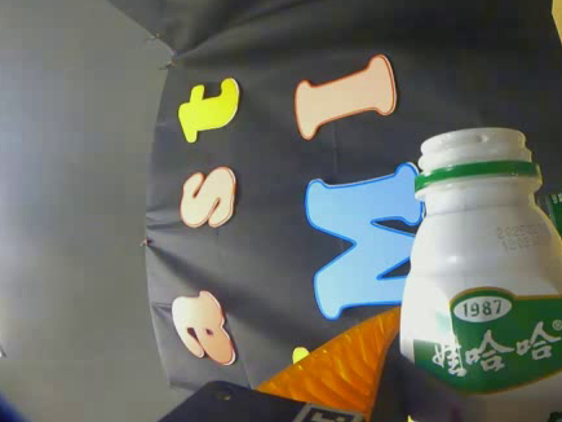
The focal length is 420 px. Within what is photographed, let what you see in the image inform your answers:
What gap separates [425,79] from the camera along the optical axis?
34.78 inches

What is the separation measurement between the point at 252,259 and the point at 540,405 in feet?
3.305

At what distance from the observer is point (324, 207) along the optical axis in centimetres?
97.5

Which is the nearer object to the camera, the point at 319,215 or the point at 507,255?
the point at 507,255

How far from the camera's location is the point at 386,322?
128mm

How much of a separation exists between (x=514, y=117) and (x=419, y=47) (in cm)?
32.7

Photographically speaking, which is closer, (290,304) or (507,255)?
(507,255)

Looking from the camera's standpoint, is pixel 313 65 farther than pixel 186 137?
No

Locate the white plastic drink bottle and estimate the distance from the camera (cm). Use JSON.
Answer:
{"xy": [499, 330], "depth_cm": 8.8}

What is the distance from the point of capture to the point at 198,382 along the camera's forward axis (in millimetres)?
1149

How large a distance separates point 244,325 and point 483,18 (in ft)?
3.460

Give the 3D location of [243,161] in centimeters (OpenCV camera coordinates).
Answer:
(-10.5, -14.5, 115.8)

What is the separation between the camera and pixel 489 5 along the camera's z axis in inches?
32.22

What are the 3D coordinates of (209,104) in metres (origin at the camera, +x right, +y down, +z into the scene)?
(-0.243, -0.352, 1.297)

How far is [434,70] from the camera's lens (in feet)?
2.869

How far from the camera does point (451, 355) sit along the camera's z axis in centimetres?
9.4

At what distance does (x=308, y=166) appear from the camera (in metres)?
1.026

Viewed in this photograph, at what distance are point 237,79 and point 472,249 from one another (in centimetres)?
125.2
